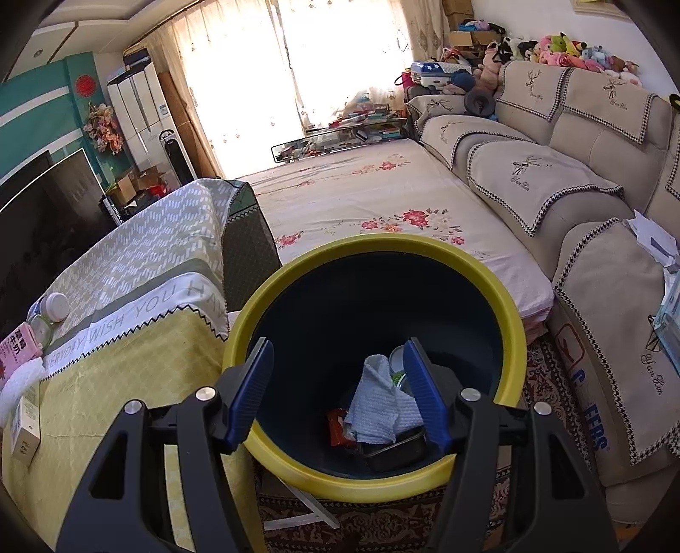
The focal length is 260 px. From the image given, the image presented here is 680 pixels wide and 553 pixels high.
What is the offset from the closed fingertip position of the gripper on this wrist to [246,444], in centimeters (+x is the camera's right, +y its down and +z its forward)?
(-6.1, 7.2, 0.9)

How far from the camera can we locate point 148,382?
137 millimetres

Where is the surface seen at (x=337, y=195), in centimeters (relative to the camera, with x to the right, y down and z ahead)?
(-0.4, -48.4, 146.8)

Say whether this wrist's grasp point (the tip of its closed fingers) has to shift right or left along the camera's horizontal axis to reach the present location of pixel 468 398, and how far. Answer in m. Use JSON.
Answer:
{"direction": "right", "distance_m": 0.041}

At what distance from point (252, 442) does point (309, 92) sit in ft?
9.139

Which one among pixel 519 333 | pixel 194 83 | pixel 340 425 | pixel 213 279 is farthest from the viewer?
pixel 194 83

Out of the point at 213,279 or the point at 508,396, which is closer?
the point at 508,396

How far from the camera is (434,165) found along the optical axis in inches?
60.11

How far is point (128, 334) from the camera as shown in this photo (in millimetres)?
176

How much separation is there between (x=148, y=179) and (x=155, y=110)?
0.736 metres

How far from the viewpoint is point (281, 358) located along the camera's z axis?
0.825ft

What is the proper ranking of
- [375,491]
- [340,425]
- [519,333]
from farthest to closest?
[340,425] > [519,333] > [375,491]

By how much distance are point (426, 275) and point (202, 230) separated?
0.258 meters

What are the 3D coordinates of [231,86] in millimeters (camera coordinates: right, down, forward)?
(-1087, -1971, 1982)

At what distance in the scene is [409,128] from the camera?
2.055 metres

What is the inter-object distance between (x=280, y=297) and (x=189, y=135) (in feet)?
9.301

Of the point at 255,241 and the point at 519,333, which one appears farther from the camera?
the point at 255,241

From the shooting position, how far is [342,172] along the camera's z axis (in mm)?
1740

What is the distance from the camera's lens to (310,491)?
0.111 m

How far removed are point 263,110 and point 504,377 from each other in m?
2.874

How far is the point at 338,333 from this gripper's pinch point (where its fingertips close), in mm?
181

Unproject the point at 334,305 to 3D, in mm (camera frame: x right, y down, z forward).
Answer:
(-4, 30, 289)

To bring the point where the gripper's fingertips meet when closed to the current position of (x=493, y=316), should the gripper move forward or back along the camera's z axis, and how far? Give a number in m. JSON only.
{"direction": "forward", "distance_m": 0.049}

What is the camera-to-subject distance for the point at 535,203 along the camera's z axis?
66.0 centimetres

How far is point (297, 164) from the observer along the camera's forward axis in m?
2.150

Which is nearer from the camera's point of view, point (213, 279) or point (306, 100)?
point (213, 279)

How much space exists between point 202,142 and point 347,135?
1539 millimetres
